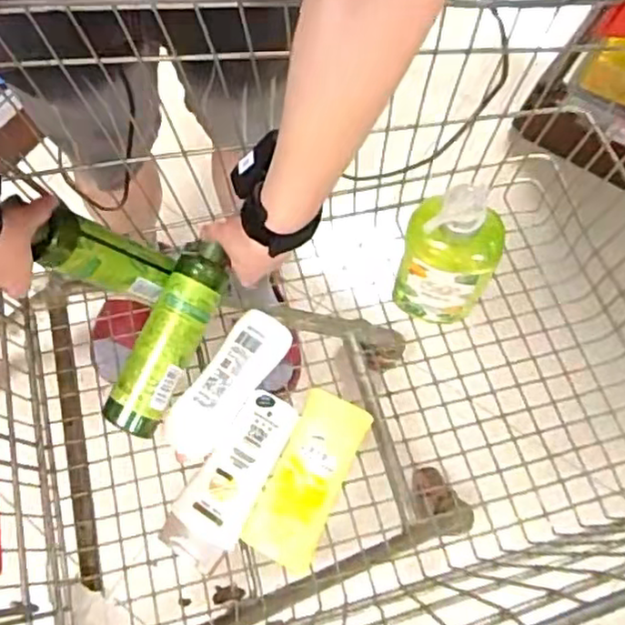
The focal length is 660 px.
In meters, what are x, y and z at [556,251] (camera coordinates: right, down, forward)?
(0.244, -0.067, 0.743)

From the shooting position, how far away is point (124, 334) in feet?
3.99

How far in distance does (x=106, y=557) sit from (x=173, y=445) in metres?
0.12

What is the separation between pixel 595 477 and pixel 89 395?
19.50 inches

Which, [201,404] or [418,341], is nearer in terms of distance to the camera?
[201,404]

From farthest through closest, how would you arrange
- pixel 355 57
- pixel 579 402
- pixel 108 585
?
pixel 579 402 → pixel 108 585 → pixel 355 57

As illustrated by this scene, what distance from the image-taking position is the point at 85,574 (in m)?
0.66

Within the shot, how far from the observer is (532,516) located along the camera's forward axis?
66.8 centimetres

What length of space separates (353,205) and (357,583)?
1.219ft

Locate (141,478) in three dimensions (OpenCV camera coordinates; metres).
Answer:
(-0.177, 0.168, 0.671)

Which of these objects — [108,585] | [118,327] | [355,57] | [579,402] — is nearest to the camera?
[355,57]

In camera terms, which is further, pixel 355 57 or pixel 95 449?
pixel 95 449

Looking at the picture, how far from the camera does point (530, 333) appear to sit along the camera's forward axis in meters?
0.73

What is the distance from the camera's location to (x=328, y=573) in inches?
25.53

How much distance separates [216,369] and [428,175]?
0.30 metres

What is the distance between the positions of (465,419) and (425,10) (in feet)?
1.46

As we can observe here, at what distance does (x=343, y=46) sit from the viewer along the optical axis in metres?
0.37

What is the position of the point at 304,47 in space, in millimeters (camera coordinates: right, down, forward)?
(-6, -160, 391)

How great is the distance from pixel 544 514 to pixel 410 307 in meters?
0.22

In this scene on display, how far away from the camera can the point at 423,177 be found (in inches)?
28.15

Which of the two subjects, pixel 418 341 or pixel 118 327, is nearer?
pixel 418 341

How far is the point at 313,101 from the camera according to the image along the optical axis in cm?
40.7

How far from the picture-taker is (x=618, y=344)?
703 mm
